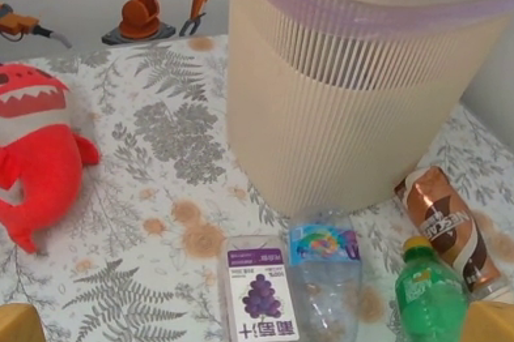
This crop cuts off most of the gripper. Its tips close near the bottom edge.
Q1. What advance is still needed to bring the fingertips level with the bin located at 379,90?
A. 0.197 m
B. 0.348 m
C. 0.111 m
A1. B.

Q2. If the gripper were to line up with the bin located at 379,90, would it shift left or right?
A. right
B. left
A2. A.

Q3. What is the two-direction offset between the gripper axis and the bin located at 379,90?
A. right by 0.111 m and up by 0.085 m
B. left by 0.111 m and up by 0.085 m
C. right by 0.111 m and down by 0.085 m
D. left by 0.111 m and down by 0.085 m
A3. C.

